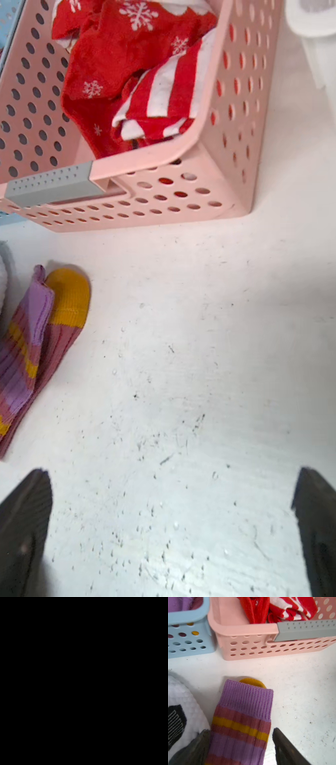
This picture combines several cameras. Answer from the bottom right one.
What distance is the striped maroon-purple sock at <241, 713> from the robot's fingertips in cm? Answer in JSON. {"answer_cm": 3.8}
